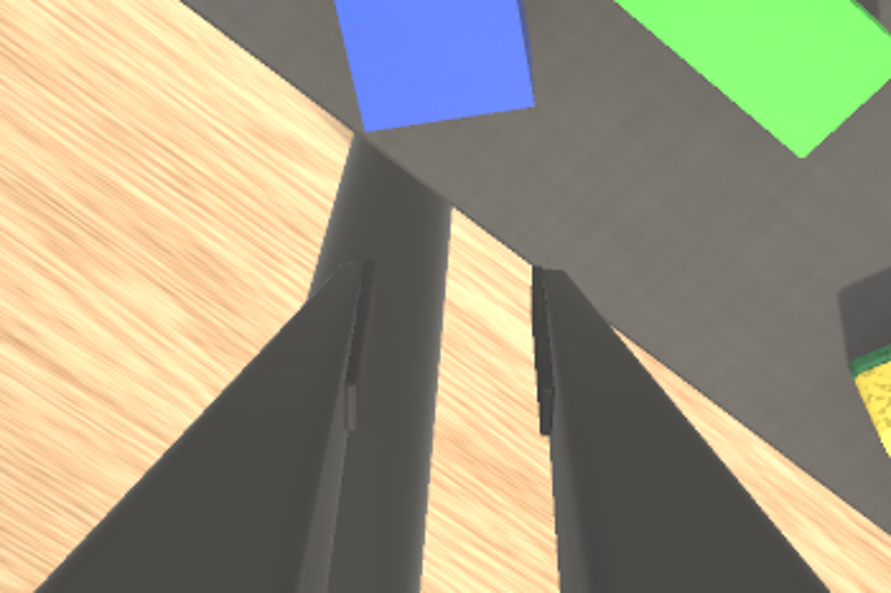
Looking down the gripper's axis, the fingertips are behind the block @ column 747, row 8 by 12.3 cm.
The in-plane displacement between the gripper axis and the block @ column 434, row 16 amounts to 0.6 cm left and 0.2 cm up.
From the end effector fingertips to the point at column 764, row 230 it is 18.7 cm.
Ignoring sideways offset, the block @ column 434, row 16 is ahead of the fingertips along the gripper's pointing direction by 11.0 cm.
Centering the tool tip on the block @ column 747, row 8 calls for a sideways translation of 6.8 cm right.
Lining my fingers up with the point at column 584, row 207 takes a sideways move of 3.5 cm right.
